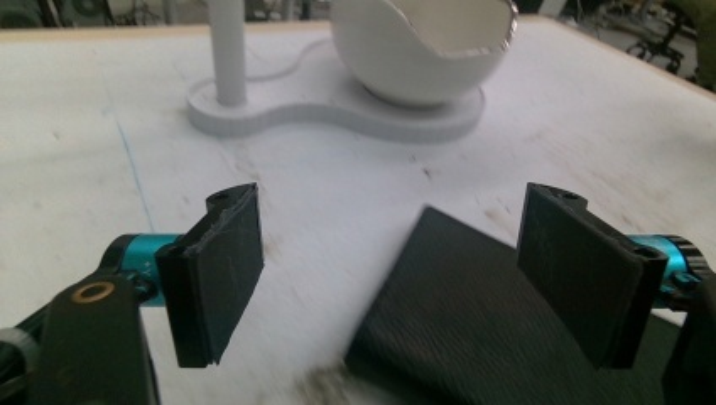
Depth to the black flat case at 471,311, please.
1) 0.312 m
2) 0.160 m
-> 2)
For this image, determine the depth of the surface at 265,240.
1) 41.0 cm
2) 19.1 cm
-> 2)
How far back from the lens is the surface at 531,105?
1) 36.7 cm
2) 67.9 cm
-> 1)
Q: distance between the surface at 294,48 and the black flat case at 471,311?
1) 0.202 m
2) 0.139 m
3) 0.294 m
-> 3)
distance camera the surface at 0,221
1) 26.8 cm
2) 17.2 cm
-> 2)
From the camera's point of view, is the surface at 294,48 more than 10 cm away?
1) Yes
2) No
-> 1)
